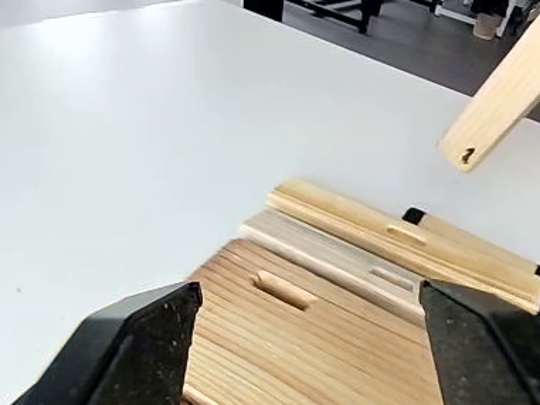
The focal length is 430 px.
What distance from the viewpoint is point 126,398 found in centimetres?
6.2

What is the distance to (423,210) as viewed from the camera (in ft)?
1.244

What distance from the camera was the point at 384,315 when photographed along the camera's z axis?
0.820 feet

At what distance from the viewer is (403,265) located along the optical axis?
0.942ft

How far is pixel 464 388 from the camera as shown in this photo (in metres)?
0.071

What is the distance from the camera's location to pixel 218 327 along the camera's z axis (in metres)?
0.224

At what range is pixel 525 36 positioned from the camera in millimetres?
237

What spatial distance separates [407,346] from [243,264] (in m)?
0.111

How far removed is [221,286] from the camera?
25.1 cm

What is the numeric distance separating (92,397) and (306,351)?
0.577 ft

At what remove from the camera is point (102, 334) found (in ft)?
0.215

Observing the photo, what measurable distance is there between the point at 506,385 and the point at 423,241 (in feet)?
0.841

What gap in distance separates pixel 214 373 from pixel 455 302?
151 mm

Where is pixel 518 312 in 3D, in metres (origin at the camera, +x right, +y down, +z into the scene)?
(0.041, 0.018, 0.067)

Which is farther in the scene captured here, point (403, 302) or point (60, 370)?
point (403, 302)

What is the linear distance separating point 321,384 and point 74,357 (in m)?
0.164

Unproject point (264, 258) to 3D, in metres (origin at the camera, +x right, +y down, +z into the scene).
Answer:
(-0.004, 0.037, 0.276)

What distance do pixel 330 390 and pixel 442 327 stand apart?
0.133 meters

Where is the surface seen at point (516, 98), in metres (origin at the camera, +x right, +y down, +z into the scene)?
(0.143, -0.060, 0.253)
